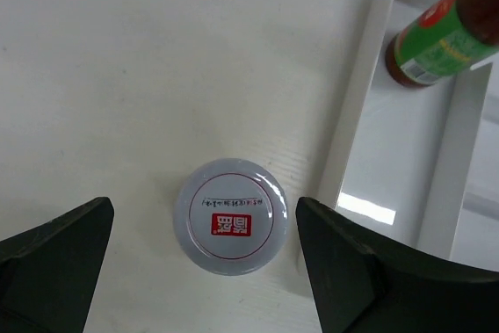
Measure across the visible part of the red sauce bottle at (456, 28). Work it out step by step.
Actual size ≈ 4.8 cm
Opposite edges: (436, 3), (482, 59)
Size in the image = sqrt((482 - 436)^2 + (59 - 3)^2) = 72 px
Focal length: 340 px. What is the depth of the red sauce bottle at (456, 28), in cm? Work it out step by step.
Depth = focal length * actual size / size in the image = 340 * 4.8 / 72 = 22.7 cm
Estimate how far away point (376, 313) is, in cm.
7.8
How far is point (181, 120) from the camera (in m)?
0.278
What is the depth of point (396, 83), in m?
0.294
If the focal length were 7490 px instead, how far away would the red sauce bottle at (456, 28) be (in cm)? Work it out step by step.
Depth = focal length * actual size / size in the image = 7490 * 4.8 / 72 = 499.3 cm
